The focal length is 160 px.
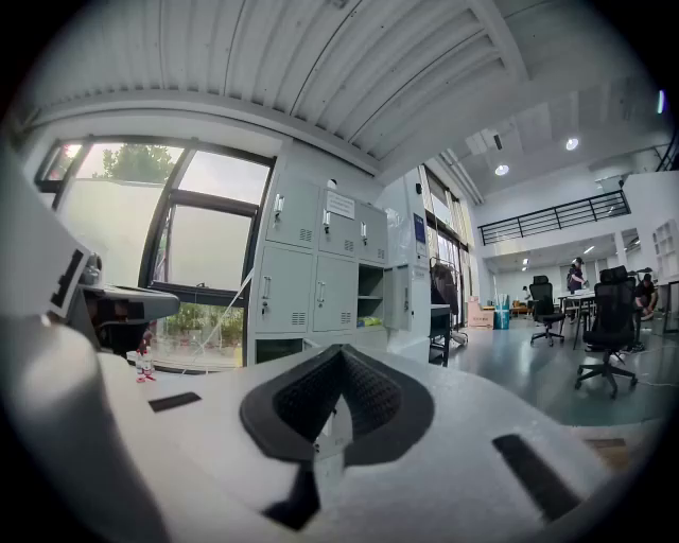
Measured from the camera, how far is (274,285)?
0.739m

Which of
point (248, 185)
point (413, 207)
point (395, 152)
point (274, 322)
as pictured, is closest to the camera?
point (274, 322)

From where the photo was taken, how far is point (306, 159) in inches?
56.36

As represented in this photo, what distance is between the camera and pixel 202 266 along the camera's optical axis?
1.082 metres

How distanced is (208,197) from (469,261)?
6597mm

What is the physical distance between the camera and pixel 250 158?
137.1 centimetres

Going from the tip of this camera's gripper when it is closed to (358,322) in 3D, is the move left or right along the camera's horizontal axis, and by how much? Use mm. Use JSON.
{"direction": "right", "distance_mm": 114}

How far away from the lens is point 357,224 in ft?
3.533

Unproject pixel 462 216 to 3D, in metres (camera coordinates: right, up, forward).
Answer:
(4.369, 1.874, 4.890)

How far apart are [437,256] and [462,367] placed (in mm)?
2356

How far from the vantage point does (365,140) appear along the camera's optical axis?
1596 mm

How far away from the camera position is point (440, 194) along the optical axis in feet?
13.579

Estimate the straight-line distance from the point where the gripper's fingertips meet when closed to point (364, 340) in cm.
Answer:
99.3

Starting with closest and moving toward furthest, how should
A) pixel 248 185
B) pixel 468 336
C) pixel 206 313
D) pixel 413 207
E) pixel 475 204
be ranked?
1. pixel 206 313
2. pixel 248 185
3. pixel 413 207
4. pixel 468 336
5. pixel 475 204

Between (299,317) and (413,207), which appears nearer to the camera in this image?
(299,317)

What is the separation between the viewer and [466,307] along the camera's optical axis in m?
3.939

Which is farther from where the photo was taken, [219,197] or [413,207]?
[413,207]

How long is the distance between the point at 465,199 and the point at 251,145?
667.4 centimetres

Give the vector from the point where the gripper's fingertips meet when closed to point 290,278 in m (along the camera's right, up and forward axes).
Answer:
(-0.258, 0.001, 0.682)

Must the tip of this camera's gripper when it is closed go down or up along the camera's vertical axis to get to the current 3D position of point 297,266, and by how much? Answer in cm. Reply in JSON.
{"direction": "up", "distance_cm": 6.0}

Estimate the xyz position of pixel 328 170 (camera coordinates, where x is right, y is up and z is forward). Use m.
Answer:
(-0.150, 1.056, 1.561)

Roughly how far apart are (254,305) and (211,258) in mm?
876

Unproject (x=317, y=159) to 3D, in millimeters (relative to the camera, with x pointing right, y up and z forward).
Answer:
(-262, 1162, 1507)

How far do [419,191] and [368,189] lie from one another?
50.88 inches

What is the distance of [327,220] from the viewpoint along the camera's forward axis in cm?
95.0

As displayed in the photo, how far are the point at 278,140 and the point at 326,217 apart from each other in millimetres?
1130

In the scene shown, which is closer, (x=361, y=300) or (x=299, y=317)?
(x=299, y=317)
